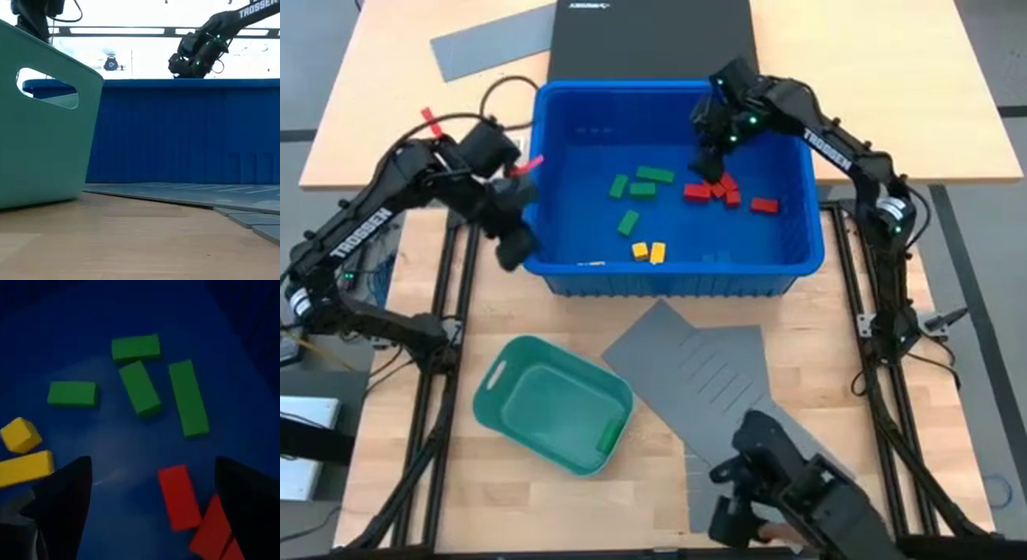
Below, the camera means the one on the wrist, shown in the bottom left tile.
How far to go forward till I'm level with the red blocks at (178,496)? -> 119mm
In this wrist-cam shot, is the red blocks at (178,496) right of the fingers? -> Yep
